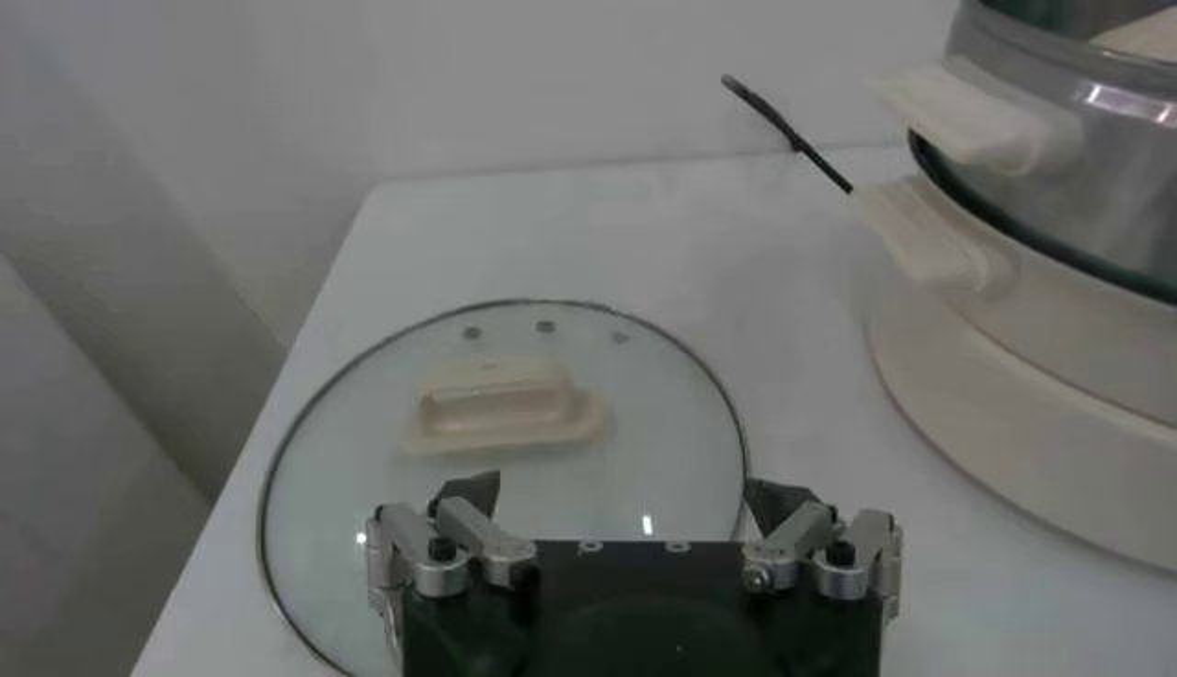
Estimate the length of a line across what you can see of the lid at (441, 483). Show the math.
Physical size ≈ 28.6 cm
Edges: (259, 557), (711, 375)
Size in pixels = √((711 − 259)² + (557 − 375)²) = 487 px
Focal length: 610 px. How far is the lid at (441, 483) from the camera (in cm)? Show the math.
Distance from the camera = focal length × physical size ÷ size in pixels = 610 × 28.6 ÷ 487 = 35.8 cm
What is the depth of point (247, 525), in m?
0.34
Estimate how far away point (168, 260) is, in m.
0.68
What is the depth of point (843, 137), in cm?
64.9
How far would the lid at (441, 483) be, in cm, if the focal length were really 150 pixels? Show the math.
Distance from the camera = focal length × physical size ÷ size in pixels = 150 × 28.6 ÷ 487 = 8.8 cm
